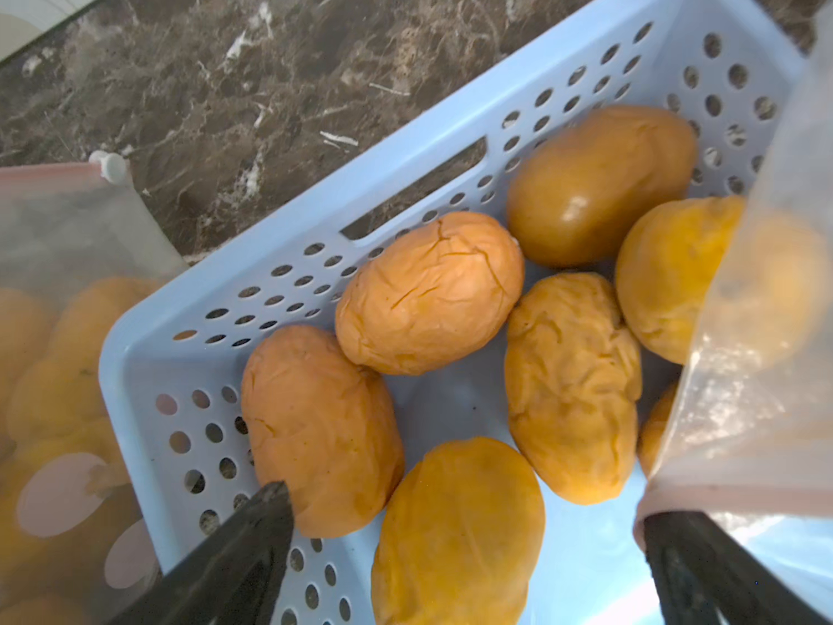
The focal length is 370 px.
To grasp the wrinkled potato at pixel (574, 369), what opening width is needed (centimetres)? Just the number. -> 5.3
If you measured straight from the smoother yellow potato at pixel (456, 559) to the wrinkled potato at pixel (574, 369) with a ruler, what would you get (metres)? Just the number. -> 0.074
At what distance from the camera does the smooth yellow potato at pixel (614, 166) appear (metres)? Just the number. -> 0.142
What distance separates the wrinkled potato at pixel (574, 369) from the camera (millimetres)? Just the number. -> 140
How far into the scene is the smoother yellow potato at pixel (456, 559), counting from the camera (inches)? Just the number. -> 5.1
